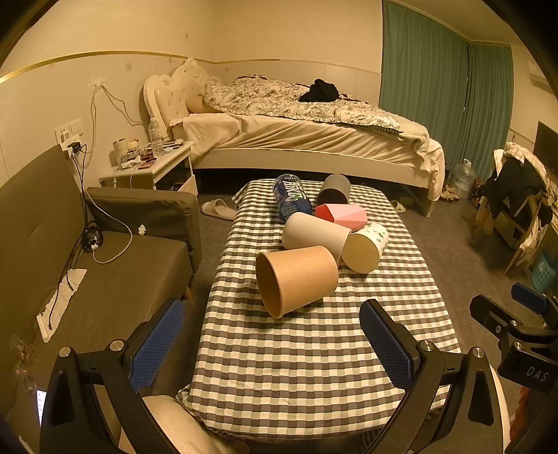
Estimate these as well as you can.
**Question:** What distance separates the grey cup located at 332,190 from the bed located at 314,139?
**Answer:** Close to 92.6 centimetres.

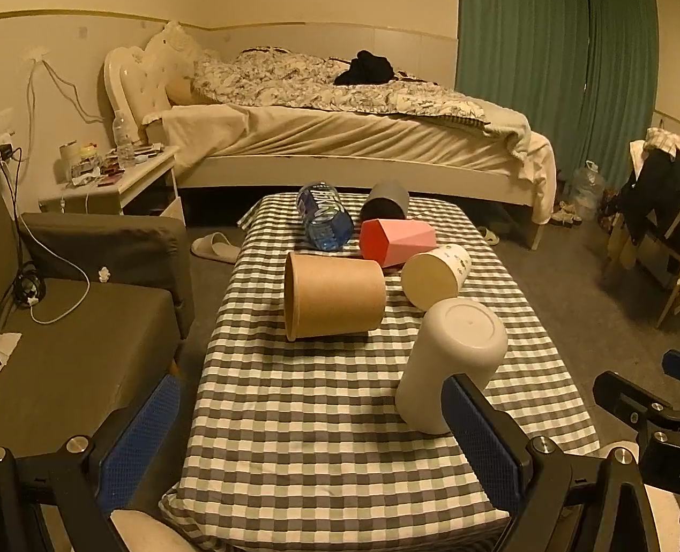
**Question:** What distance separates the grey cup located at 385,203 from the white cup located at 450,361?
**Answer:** Close to 31.5 centimetres.

